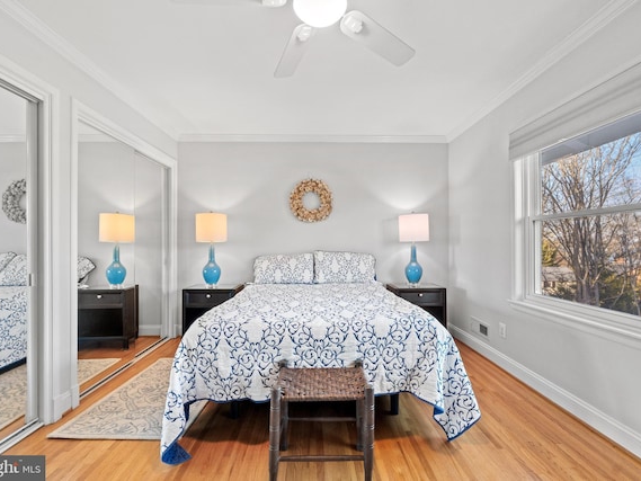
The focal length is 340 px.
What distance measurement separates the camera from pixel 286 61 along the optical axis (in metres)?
1.98

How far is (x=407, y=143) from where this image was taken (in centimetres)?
418

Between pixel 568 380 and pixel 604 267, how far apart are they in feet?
2.53

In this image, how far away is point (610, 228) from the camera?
2049 mm

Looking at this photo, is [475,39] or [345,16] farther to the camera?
[475,39]

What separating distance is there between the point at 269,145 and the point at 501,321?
3132mm

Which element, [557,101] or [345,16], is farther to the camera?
[557,101]

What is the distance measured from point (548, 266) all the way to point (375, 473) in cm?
199

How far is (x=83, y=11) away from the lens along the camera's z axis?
1961mm

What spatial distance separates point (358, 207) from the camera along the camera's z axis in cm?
416

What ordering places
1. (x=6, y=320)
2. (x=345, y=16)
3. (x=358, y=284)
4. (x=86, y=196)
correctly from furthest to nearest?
(x=358, y=284), (x=86, y=196), (x=6, y=320), (x=345, y=16)

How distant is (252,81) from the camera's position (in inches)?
109

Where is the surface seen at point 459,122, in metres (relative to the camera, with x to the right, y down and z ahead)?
(1.52, -1.29, 3.68)

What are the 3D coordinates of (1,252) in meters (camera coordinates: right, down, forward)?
(-1.76, 0.07, 1.92)

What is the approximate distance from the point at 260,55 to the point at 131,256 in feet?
7.15

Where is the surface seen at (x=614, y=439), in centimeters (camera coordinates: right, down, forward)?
(163, 111, 186)

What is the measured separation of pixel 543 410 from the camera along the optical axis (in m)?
2.22

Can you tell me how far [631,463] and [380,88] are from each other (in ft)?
9.52

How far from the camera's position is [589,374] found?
2.03 metres

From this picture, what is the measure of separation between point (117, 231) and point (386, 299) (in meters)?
2.34

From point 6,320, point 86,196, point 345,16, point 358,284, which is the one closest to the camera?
point 345,16

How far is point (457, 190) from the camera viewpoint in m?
3.93

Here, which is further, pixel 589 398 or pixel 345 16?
pixel 589 398
